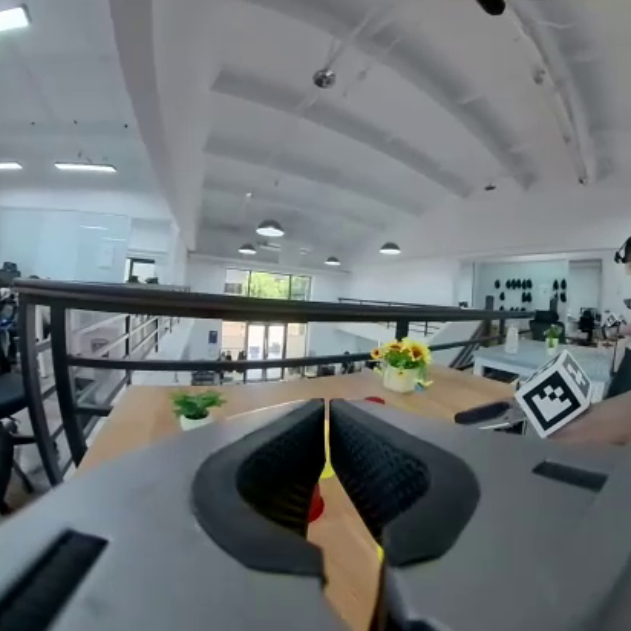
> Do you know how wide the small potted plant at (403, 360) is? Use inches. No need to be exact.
Somewhere near 6 inches.
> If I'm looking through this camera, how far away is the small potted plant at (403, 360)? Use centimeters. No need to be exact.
68 centimeters from the camera.
